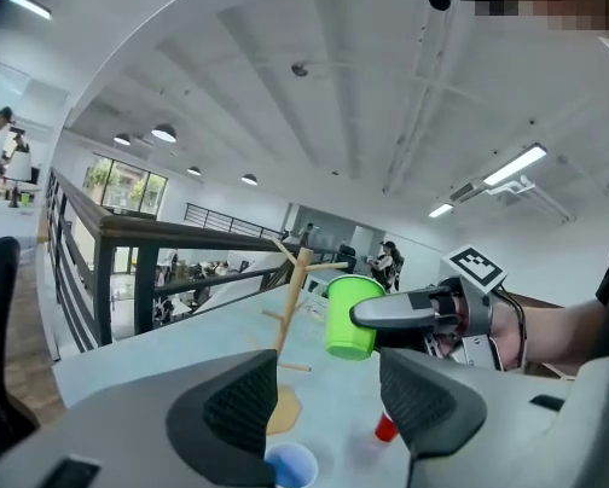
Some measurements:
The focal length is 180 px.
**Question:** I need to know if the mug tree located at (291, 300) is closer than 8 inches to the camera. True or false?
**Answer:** False.

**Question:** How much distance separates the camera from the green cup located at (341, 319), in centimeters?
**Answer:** 17.0 centimeters.

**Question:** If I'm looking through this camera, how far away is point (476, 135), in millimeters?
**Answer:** The depth is 2016 millimeters.

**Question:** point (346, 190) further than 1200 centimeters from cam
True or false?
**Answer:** False.

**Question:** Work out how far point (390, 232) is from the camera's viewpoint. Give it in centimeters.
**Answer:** Depth: 536.3 centimeters.

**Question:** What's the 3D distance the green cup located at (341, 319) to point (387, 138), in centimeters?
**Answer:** roughly 417.2 centimeters

